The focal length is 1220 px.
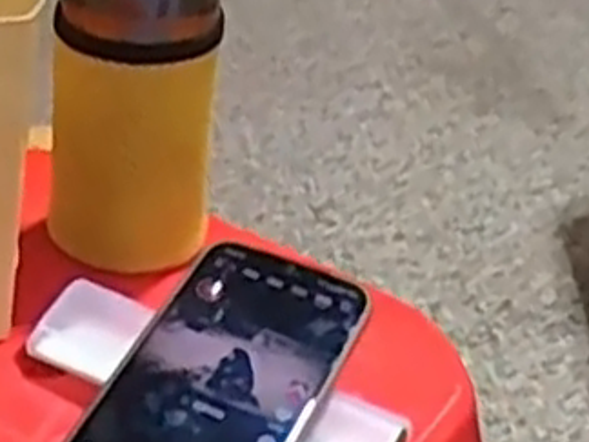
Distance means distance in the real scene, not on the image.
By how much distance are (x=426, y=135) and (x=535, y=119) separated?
18.2 centimetres

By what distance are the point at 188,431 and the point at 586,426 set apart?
35.52 inches

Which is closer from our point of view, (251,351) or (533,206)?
(251,351)

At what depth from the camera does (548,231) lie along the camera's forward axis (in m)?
1.564

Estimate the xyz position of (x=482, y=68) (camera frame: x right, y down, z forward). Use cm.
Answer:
(28.9, -23.7, 192.9)

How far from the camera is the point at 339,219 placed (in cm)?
152.5

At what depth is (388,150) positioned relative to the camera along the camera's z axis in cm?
169.7

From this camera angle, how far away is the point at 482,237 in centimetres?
155.8

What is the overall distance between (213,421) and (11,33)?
6.33 inches

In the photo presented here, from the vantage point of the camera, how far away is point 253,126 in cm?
166.1

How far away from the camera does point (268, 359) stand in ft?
1.556

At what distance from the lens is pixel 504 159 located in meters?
1.708

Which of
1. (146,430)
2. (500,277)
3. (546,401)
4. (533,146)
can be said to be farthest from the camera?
(533,146)

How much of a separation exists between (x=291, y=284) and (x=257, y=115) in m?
1.196

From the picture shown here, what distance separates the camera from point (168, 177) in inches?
21.47

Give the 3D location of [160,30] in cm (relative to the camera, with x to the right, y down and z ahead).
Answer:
(-5.7, -8.2, 52.0)

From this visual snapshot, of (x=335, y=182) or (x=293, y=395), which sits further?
(x=335, y=182)

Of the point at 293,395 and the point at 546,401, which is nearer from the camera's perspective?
the point at 293,395

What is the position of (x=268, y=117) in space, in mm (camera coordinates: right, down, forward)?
(-37, -143, 1688)

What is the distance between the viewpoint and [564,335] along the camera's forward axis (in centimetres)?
139.6

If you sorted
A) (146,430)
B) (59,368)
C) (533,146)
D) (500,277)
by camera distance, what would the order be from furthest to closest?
(533,146) > (500,277) > (59,368) > (146,430)

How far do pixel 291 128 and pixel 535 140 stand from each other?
34.7cm

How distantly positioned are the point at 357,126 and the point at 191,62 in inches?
48.29
